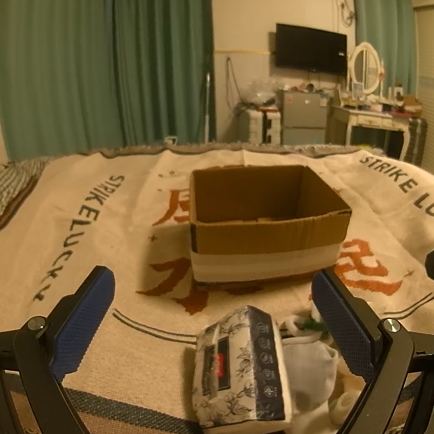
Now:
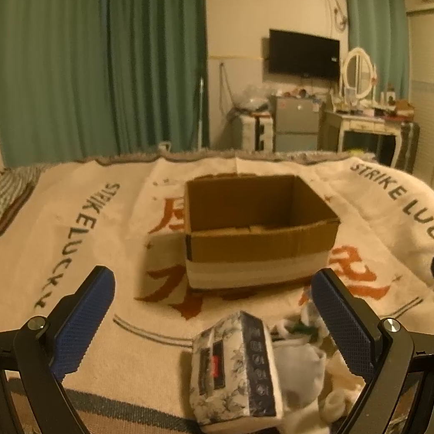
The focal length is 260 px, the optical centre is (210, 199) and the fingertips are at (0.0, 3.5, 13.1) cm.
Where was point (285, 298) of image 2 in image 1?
[293, 293]
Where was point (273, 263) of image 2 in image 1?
[281, 256]
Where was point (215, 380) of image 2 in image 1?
[220, 380]
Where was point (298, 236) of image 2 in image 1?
[307, 228]
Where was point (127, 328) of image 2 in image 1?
[128, 323]
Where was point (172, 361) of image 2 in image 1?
[174, 359]
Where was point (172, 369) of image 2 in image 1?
[174, 367]
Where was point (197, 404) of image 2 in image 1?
[200, 406]
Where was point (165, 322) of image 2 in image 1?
[168, 317]
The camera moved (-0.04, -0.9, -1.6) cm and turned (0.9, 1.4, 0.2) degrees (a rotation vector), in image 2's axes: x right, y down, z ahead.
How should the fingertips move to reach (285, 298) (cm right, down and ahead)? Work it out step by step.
In image 1: (293, 293)
Lens distortion: too large to triangulate
Depth ~ 34.5 cm
Right of the camera ~ 10.8 cm
Down from the camera ~ 14.4 cm
Offset = (right, down, depth) - fingertips = (10.8, 14.4, 34.5) - (0.0, 3.5, 13.1) = (10.8, 10.9, 21.4) cm
Between the fingers? no
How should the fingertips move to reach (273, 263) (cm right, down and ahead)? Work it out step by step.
In image 1: (281, 256)
Lens distortion: small
With the camera's turn undone = (281, 256) rotated by (-0.9, -1.4, -0.2) degrees = (275, 260)
Parallax in y = 260 - 263 = -3 px, too small to triangulate
Depth ~ 33.3 cm
Right of the camera ~ 8.4 cm
Down from the camera ~ 8.7 cm
Offset = (right, down, depth) - fingertips = (8.4, 8.7, 33.3) - (0.0, 3.5, 13.1) = (8.4, 5.2, 20.2) cm
Between the fingers? no
